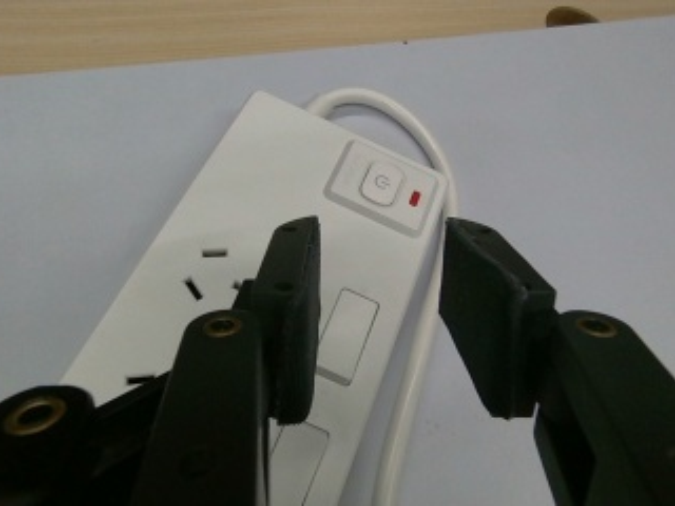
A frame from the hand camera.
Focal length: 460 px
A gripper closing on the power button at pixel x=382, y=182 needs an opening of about 1.3cm.
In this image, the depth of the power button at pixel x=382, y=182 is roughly 17.1cm.
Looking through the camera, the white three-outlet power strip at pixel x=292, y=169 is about 16.8cm away.
